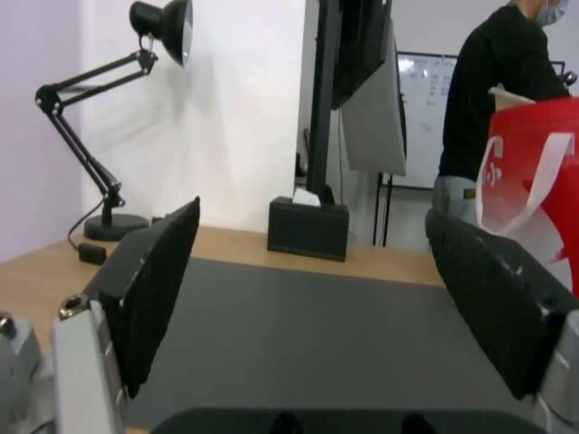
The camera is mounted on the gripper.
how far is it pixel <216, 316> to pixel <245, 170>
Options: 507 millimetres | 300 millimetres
507 millimetres
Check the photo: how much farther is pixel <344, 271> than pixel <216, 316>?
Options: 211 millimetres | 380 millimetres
211 millimetres
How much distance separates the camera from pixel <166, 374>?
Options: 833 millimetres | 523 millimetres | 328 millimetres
328 millimetres
